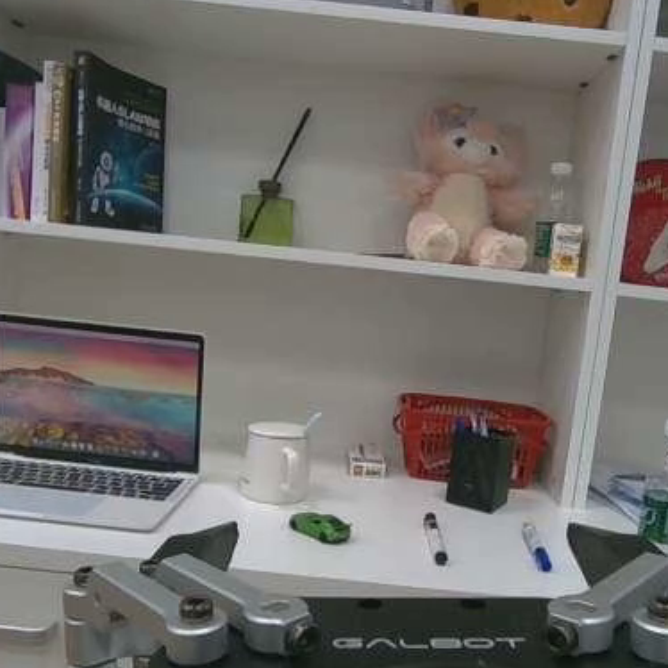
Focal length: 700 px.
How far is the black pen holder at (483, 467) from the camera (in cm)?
104.4
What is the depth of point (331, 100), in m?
1.206
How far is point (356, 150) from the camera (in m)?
1.219
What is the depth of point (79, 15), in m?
1.066
